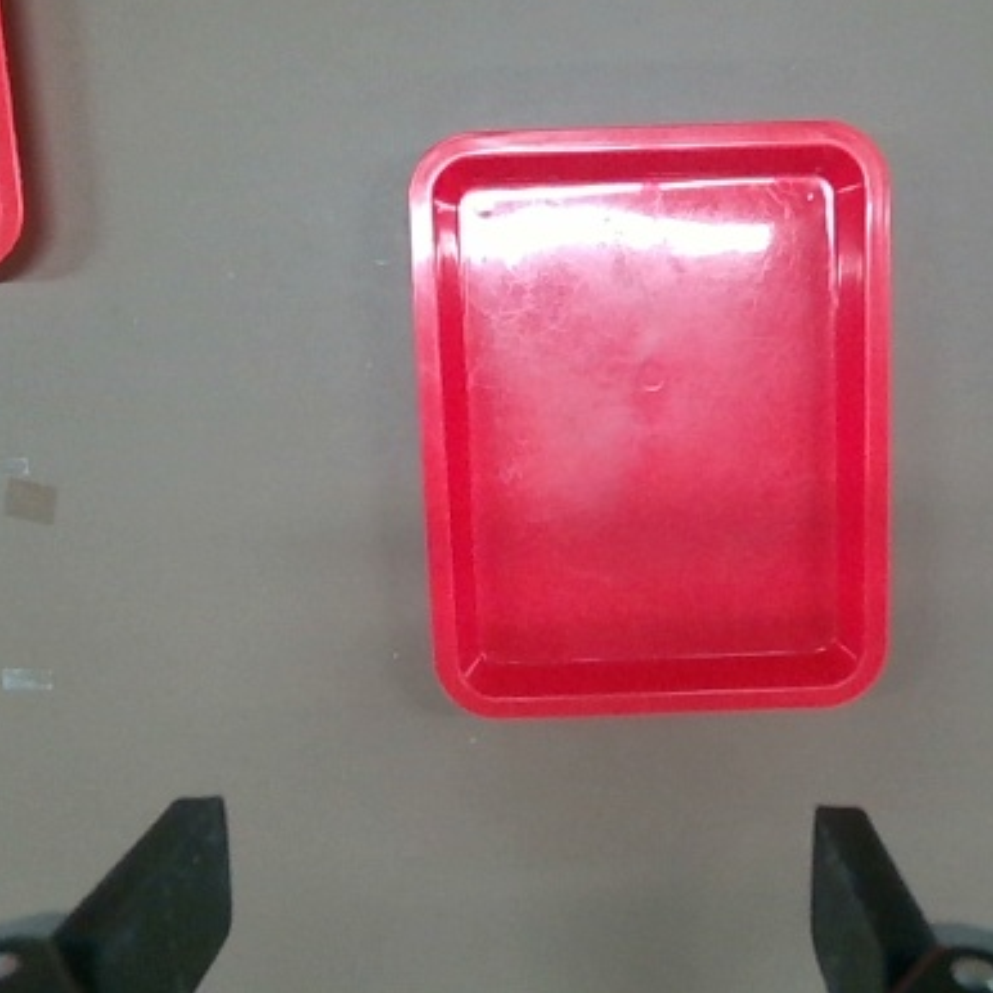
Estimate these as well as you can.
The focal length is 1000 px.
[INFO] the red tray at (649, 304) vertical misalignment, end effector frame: 10 cm up
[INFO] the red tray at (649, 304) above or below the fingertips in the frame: above
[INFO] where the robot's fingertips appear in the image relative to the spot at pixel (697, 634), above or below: below
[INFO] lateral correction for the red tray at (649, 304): 5 cm to the right
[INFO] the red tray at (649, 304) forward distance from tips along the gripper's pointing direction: 43 cm
